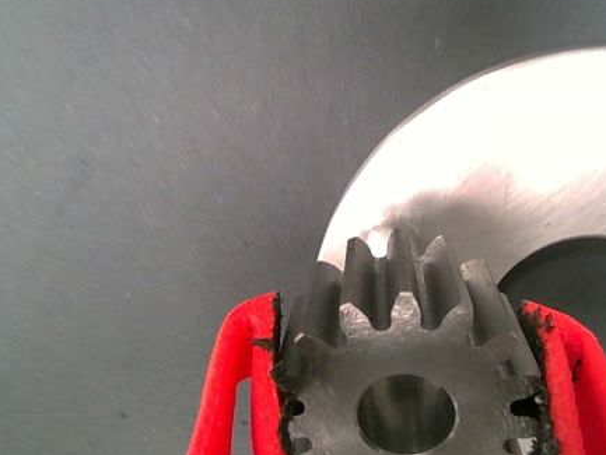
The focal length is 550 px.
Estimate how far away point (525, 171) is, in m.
0.13
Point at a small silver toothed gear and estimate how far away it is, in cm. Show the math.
Location: (410, 361)
Edges: (284, 372), (538, 372)
Apparent size = 538 - 284 = 254 px
True size ~ 3.6 cm
Distance from the camera = focal length * true size / apparent size = 550 * 3.6 / 254 = 7.8 cm
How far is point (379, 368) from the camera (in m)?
0.08
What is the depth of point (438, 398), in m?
0.09
